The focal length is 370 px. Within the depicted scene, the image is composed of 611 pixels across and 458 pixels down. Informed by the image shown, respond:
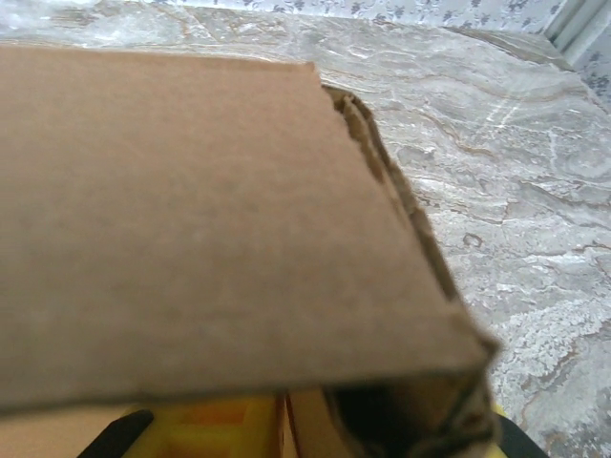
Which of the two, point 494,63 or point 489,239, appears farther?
point 494,63

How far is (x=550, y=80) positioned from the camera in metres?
0.389

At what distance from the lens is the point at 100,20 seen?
0.303 metres

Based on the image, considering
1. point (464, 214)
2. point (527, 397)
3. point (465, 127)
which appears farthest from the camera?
point (465, 127)

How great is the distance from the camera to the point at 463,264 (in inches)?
9.48

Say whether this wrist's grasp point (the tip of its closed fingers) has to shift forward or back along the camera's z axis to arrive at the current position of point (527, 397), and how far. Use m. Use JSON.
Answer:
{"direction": "forward", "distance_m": 0.109}

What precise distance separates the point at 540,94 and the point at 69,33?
1.404 feet

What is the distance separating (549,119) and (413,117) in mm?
145

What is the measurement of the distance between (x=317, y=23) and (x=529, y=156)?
0.231 meters

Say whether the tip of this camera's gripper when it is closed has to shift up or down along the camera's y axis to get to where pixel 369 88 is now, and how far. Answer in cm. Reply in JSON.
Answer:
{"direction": "up", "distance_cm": 15.8}

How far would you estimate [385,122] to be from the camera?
301 mm

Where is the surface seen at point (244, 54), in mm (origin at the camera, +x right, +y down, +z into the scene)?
(-52, -147, 312)

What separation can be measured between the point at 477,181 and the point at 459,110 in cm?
8.3

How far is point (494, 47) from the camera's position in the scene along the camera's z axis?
0.404 metres

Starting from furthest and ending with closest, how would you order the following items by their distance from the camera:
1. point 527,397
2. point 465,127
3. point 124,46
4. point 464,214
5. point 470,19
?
point 470,19, point 465,127, point 124,46, point 464,214, point 527,397

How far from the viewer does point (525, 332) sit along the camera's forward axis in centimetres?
22.3

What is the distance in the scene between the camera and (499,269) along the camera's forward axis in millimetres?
244

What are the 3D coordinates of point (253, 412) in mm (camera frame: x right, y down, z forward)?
(-9, 32, 64)

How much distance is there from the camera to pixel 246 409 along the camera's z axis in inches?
2.55

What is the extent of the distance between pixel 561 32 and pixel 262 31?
1.272 feet

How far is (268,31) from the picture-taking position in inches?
13.32

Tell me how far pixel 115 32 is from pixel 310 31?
0.558ft

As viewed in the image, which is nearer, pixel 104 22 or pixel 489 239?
pixel 489 239

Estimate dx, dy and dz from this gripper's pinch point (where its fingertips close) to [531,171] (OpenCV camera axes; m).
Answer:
(0.184, -0.083, 0.211)

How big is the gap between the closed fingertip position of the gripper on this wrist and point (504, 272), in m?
0.198

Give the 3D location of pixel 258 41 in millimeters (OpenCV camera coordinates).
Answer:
(-43, -166, 328)

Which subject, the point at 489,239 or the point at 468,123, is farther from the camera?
the point at 468,123
